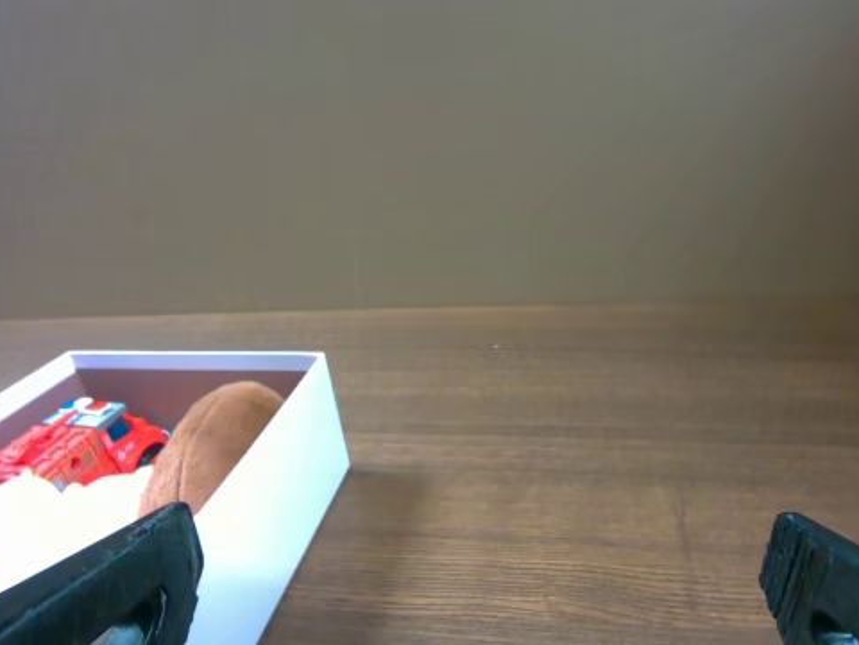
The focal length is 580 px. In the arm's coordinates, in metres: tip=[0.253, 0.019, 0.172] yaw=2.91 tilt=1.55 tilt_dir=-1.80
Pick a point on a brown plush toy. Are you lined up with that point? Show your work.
Brown plush toy: at (221, 427)
Spot straight below the gripper: below the picture
Offset right in the picture ≈ -0.153 m
Offset up in the picture ≈ 0.182 m
Picture right, in the arm's axes = (cos(yaw), sin(yaw)) = (cos(2.91), sin(2.91)) = (-0.973, 0.230)
Picture up, in the arm's axes = (-sin(yaw), cos(yaw)) = (-0.230, -0.973)
Move = offset right × picture right + offset up × picture up = -0.153 × (-0.973, 0.230) + 0.182 × (-0.230, -0.973) = (0.107, -0.212) m
New position = tip + move = (0.253, 0.019) + (0.107, -0.212) = (0.360, -0.193) m
Length of the move = √(0.107² + (-0.212)²) = 0.237 m
Lined up (within 0.02 m)? 0.237 ≥ 0.02, so no
